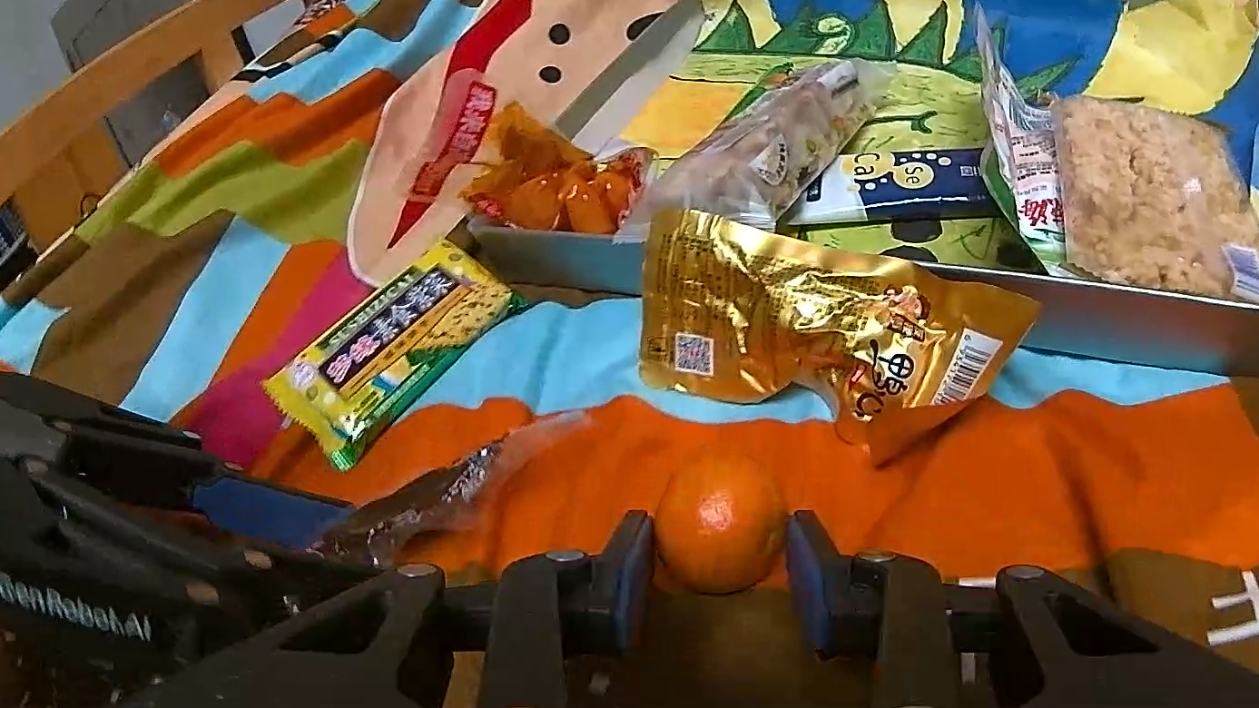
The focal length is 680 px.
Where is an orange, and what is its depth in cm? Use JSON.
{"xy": [720, 525], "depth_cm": 13.3}
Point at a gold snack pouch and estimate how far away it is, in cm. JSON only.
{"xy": [745, 311], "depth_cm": 21.1}
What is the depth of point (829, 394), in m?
0.207
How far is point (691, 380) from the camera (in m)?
0.226
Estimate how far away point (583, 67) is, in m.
0.387
